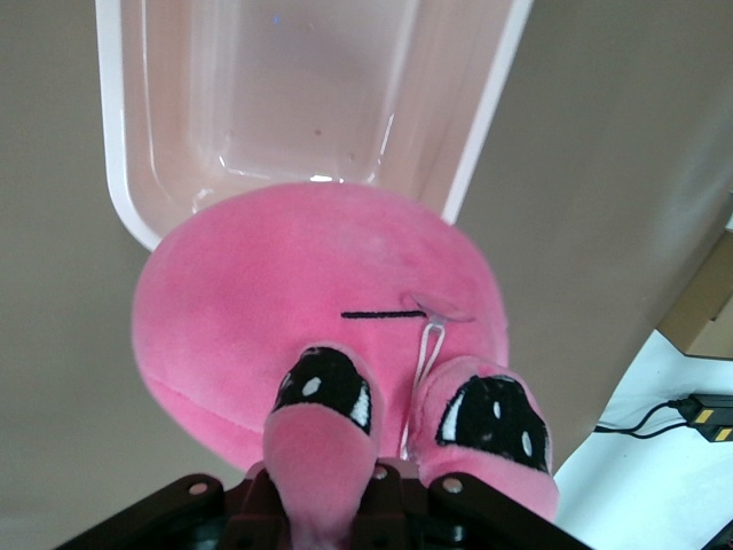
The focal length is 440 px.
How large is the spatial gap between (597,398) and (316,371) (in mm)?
691

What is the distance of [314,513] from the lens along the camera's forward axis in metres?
0.10

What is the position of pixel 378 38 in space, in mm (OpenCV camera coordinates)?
(8, -207, 382)

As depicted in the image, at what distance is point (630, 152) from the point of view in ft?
1.59

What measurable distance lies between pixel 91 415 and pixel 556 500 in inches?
22.80

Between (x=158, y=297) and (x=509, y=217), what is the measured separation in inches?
15.96

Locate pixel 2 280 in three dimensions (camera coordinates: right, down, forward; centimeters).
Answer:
(-36.7, 0.3, 43.9)

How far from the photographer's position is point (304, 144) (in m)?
0.41

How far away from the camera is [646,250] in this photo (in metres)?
0.56

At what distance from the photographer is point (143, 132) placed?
0.980 ft

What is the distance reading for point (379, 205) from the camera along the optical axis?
21.0 cm

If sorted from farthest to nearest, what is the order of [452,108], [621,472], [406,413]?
[621,472] > [452,108] > [406,413]

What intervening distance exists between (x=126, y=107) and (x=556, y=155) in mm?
404

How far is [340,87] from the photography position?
396 millimetres

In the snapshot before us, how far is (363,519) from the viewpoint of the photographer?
91mm

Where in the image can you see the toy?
[322, 332]

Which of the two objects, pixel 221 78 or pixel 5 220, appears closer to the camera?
pixel 221 78

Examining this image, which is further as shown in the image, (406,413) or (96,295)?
(96,295)
